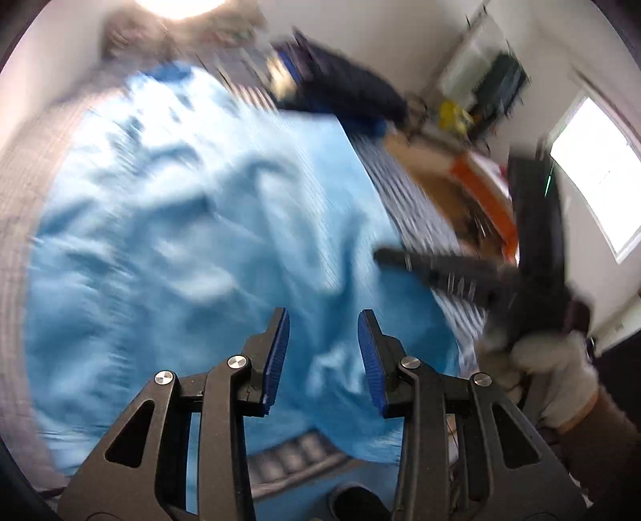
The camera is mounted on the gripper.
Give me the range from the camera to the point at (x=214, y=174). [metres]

about 0.304 m

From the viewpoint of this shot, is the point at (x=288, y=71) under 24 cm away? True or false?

false

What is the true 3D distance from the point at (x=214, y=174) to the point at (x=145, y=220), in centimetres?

about 11.9 cm

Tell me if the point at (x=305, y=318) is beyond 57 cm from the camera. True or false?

false

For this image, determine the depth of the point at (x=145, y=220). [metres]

about 0.221 m

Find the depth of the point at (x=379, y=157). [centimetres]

about 56.5 cm

